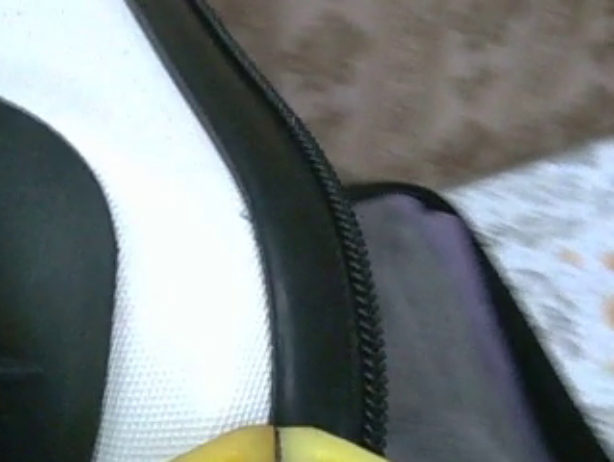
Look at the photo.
(1) How far from the camera would you say the black zip at (x=364, y=289) is, in mm? A rough figure will do.
Solution: 112 mm
(2) How far from the black zip at (x=364, y=289) is the spot at pixel (x=274, y=179), in mm? A rough figure will do.
Solution: 23 mm
(3) Taking 89 mm as the threshold, is the spot at pixel (x=274, y=179) beyond it from the camera? Return a boolean.
Solution: True
